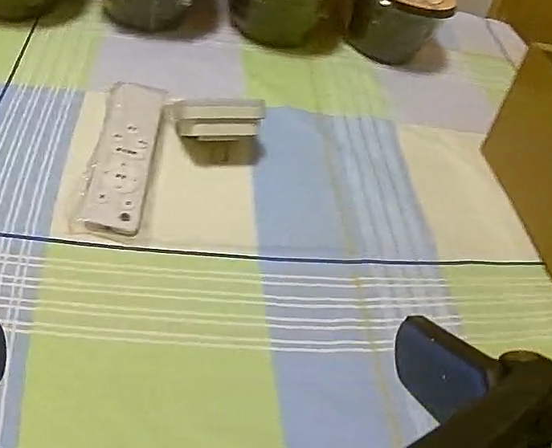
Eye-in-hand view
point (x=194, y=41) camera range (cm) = 58.9
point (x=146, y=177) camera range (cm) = 42.8
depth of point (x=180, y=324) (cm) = 36.4
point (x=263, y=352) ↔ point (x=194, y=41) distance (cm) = 35.5
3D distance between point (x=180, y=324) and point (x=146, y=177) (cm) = 12.0
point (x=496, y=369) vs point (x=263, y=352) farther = point (x=263, y=352)
